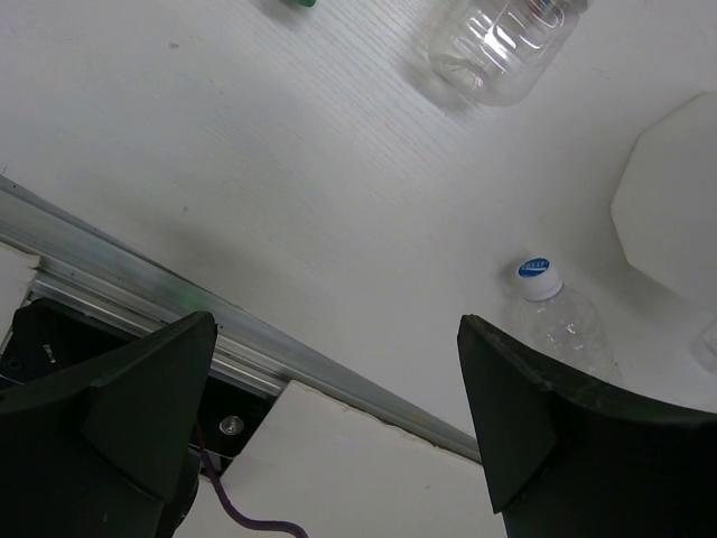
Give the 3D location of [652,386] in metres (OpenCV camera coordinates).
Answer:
(0.323, 0.120, 0.464)

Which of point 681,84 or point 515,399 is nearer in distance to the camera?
point 515,399

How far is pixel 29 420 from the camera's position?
6.6 cm

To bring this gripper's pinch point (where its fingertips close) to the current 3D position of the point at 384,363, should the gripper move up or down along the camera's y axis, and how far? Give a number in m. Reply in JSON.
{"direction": "down", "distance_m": 0.063}

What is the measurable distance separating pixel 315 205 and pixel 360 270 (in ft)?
0.211

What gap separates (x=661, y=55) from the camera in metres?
0.334

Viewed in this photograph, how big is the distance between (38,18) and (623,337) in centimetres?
53.2

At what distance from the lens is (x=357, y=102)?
307mm

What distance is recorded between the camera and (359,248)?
34.7cm

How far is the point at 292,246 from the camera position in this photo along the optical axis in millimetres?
337

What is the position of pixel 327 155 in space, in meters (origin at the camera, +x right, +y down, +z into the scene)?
(-0.016, -0.085, 0.317)

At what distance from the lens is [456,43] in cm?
30.5

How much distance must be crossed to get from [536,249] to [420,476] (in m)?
0.252

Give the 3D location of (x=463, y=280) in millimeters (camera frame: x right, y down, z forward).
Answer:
(96, 6, 375)

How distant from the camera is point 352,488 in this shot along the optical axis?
43.2cm

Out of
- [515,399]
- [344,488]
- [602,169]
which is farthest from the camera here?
[344,488]

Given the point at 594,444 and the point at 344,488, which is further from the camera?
the point at 344,488

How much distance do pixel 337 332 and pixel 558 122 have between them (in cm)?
24.2

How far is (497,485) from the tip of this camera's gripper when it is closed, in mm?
69

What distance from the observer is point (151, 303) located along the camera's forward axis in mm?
346

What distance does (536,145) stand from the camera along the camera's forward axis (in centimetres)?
34.3

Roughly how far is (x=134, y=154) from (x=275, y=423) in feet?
0.804

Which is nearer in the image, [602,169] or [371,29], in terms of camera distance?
[371,29]

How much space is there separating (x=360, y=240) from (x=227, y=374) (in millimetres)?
158

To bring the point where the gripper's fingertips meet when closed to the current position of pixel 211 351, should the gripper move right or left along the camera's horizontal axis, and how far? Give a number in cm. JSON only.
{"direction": "left", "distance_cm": 4.3}

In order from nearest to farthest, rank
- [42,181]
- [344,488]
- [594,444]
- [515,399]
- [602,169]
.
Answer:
[594,444], [515,399], [42,181], [602,169], [344,488]

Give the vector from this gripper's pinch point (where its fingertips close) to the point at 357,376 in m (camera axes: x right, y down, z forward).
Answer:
(0.012, 0.075, 0.243)
